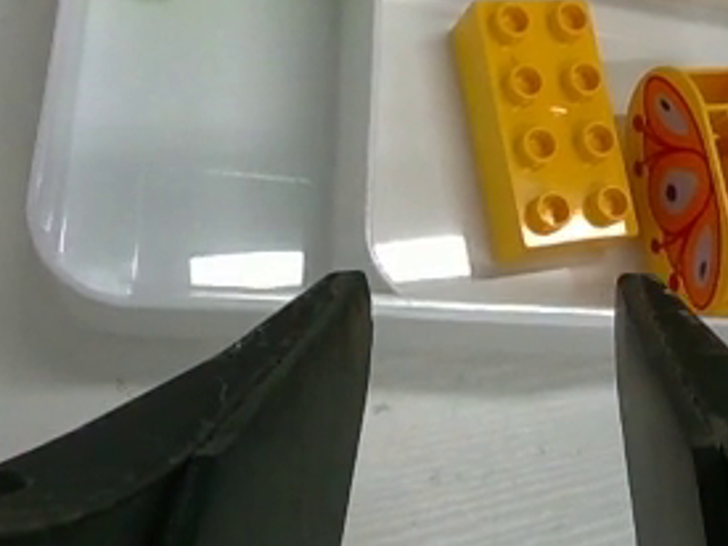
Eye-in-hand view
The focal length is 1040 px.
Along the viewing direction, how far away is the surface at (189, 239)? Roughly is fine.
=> About 24 cm
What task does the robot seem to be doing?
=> Probably picking or sorting toy bricks
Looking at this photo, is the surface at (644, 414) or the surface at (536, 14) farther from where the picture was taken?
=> The surface at (536, 14)
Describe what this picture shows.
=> A dark two-fingered gripper is in front of white plastic trays on a pale surface, with a yellow toy brick and a yellow piece with an orange pattern in the right-hand one.
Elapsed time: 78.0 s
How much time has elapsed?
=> 78.0 s
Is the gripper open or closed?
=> The gripper is open.
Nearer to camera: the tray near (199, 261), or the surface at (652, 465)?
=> The surface at (652, 465)
